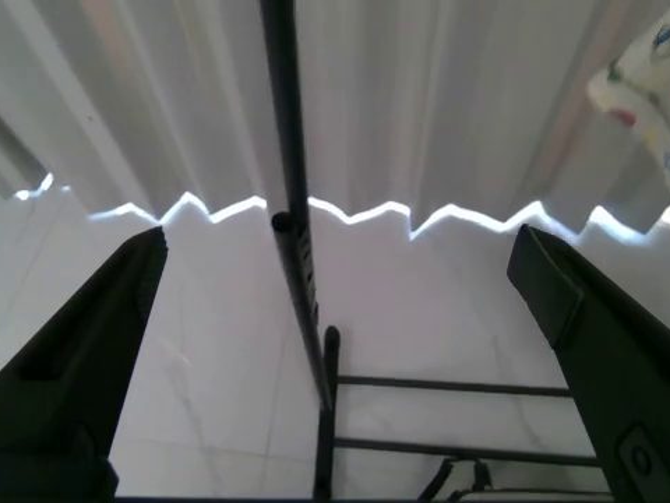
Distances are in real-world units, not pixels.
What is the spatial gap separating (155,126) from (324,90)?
0.449 metres

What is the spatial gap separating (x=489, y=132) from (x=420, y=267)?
372mm

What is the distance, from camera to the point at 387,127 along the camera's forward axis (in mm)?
1102

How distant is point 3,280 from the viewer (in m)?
1.213

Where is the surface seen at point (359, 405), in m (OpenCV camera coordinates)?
(0.053, 0.352, 1.043)

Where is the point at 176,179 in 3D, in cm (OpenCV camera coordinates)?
(-46.2, -20.9, 129.7)

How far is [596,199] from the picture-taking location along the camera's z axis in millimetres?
1214

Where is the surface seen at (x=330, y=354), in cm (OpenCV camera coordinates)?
(-1.4, 24.1, 107.2)

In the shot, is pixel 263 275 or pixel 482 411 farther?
pixel 263 275

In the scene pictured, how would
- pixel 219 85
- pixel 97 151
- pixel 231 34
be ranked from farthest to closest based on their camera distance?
1. pixel 97 151
2. pixel 219 85
3. pixel 231 34

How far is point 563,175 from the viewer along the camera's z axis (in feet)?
3.961

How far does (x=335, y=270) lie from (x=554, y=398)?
1.927 feet

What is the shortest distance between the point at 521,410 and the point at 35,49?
4.288 ft

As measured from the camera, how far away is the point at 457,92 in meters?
1.001

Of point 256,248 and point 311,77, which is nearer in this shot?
point 311,77

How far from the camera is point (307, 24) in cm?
86.8

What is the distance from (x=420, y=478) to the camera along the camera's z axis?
96.5 cm

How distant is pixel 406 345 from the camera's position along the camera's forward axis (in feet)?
3.660

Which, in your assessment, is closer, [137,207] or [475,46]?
[475,46]

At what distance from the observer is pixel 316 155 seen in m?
1.184

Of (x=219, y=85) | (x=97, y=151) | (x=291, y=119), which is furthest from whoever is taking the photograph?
(x=97, y=151)

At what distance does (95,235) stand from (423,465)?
41.96 inches

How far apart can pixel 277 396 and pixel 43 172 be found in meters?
1.025
